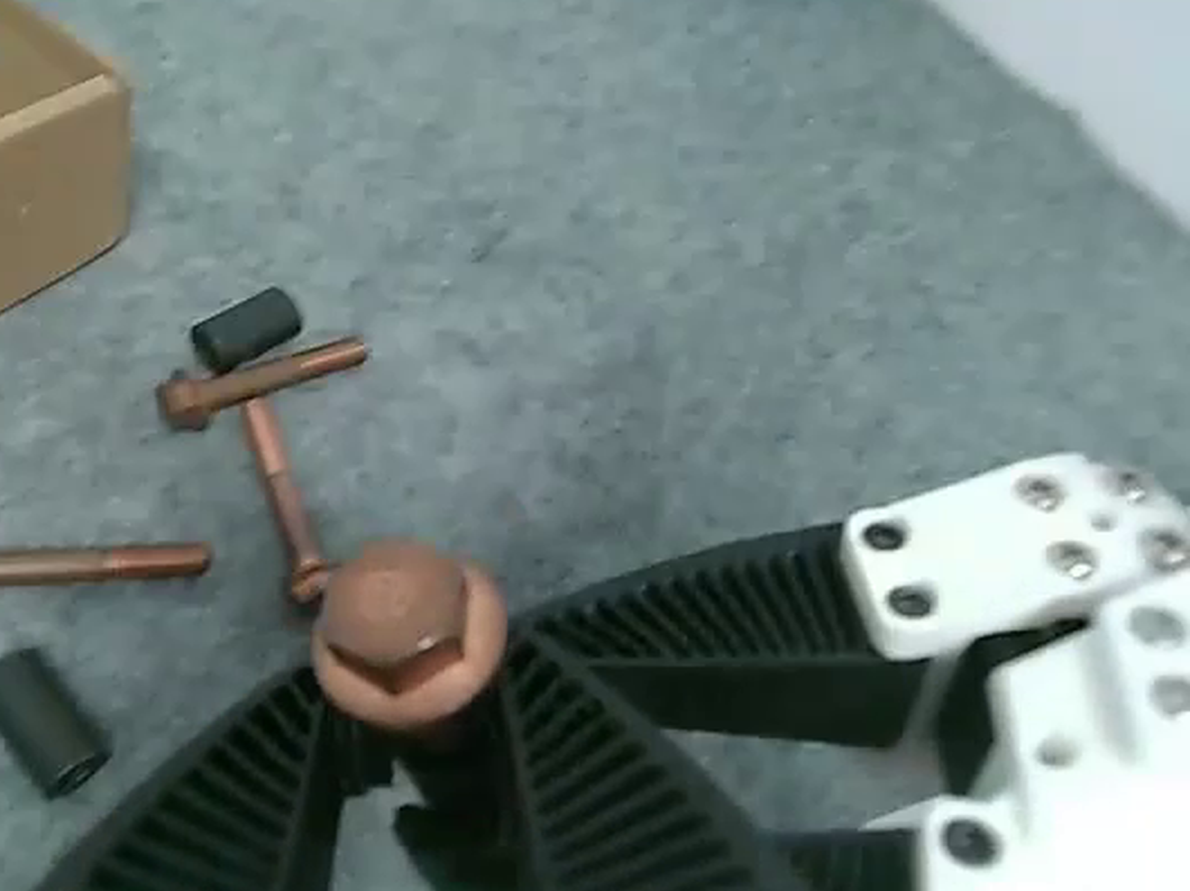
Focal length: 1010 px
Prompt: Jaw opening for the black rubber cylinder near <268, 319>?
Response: 1.8 centimetres

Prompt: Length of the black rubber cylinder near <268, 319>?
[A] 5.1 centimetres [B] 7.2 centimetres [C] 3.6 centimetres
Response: C

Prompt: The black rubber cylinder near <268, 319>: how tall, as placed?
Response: 1.6 centimetres

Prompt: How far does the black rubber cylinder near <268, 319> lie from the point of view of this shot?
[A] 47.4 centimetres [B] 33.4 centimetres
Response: B

